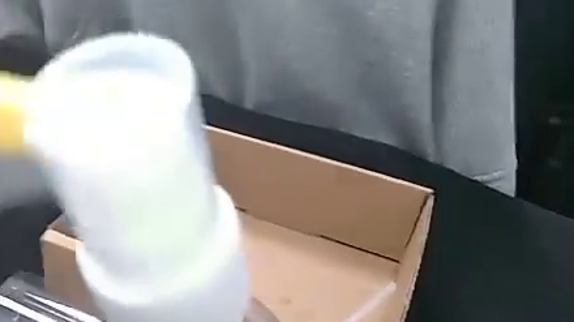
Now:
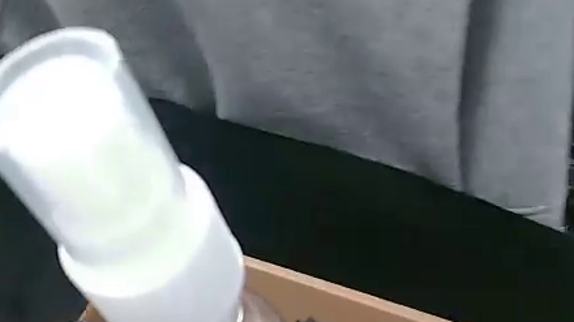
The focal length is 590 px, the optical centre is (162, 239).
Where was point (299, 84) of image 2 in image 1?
[312, 72]
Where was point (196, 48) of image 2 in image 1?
[236, 48]
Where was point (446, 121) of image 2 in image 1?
[423, 101]
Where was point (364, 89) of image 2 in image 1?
[361, 75]
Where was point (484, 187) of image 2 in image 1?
[454, 160]
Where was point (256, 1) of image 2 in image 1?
[285, 2]
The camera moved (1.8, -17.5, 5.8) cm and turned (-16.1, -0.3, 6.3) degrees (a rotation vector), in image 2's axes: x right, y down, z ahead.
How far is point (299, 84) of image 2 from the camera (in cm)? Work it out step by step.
In image 1: (312, 72)
Lens distortion: small
Corrected for the turn = (312, 72) rotated by (16.1, 0.3, -6.3) degrees = (304, -147)
Shift in y = -147 − 84 = -231 px
Pixels from centre = -147 − 239 = -386 px
Depth = (focal length × move down − pixels from centre × move ahead) ÷ shift = (590 × (-17.5) − (-386) × 5.8) ÷ (-231) = (-10325 − (-2238.8)) ÷ (-231) = -8086.2 ÷ (-231) = 35.0 cm
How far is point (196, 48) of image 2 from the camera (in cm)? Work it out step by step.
In image 1: (236, 48)
Lens distortion: small
Corrected for the turn = (236, 48) rotated by (16.1, 0.3, -6.3) degrees = (216, -168)
Shift in y = -168 − 48 = -216 px
Pixels from centre = -168 − 239 = -407 px
Depth = (focal length × move down − pixels from centre × move ahead) ÷ shift = (590 × (-17.5) − (-407) × 5.8) ÷ (-216) = (-10325 − (-2360.6)) ÷ (-216) = -7964.4 ÷ (-216) = 36.9 cm
